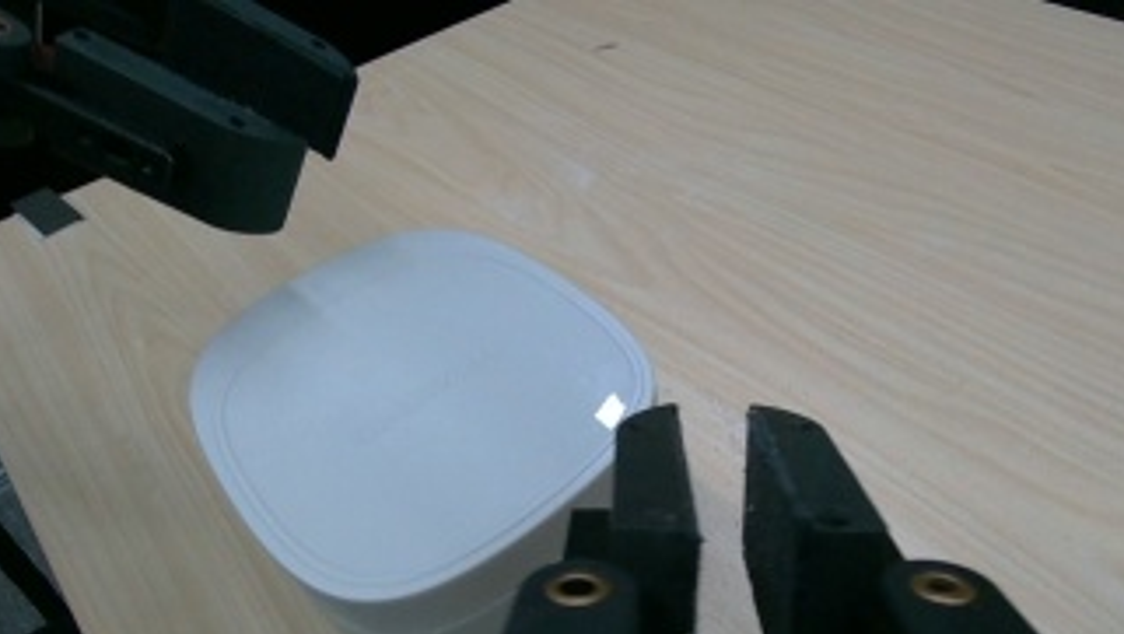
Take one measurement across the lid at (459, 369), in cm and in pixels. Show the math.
Physical size ≈ 7.2 cm
Edge pixels: (250, 521), (573, 287)
Size in pixels = sqrt((573 - 250)^2 + (521 - 287)^2) = 399 px
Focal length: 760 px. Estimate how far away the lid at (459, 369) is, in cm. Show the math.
Depth = focal length * physical size / size in pixels = 760 * 7.2 / 399 = 13.7 cm
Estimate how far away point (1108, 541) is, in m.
0.24
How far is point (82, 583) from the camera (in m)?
0.25
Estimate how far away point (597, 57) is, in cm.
46.8
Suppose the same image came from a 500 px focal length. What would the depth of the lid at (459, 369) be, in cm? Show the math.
Depth = focal length * physical size / size in pixels = 500 * 7.2 / 399 = 9.0 cm
